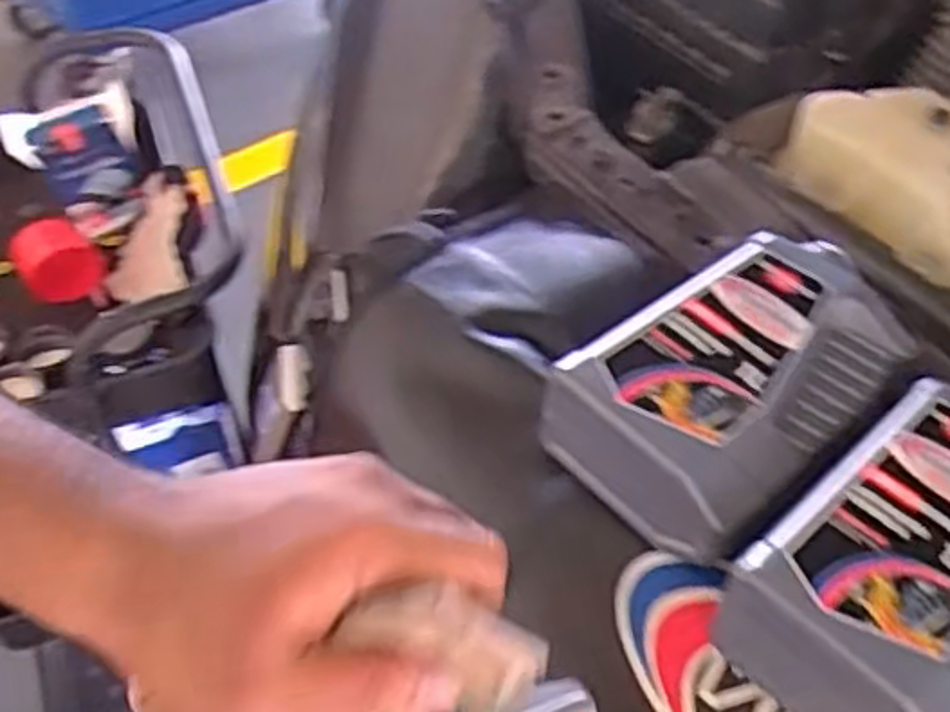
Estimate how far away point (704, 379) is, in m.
0.549
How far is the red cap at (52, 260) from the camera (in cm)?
101.3
